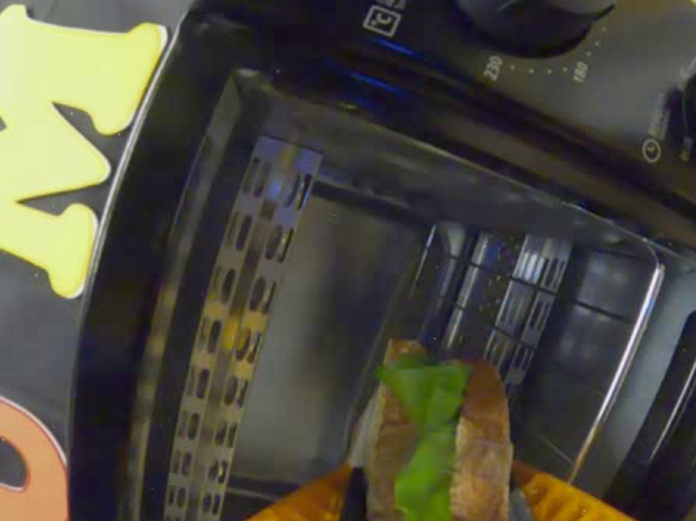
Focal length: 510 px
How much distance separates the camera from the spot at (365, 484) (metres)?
approx. 0.126 m

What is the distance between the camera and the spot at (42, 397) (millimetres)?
approx. 537 mm

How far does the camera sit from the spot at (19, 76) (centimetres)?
approx. 48.6 cm

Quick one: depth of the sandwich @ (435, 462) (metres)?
approx. 0.114 m

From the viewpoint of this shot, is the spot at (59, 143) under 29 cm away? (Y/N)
N

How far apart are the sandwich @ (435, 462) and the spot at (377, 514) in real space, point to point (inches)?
approx. 0.8 in

